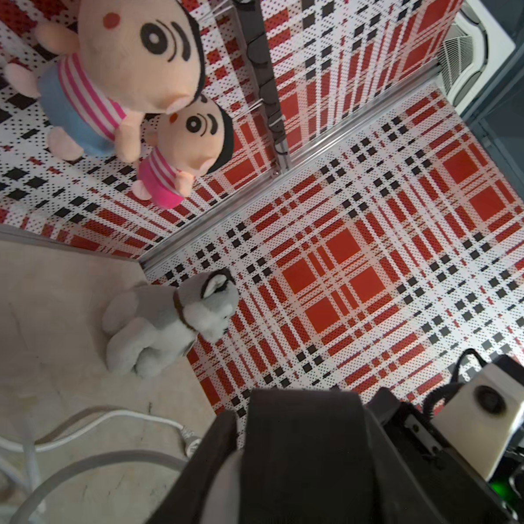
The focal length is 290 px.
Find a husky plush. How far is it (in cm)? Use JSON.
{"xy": [155, 319], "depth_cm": 50.6}
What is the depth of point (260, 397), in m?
0.079
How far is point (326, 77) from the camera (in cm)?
59.6
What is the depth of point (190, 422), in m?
0.599
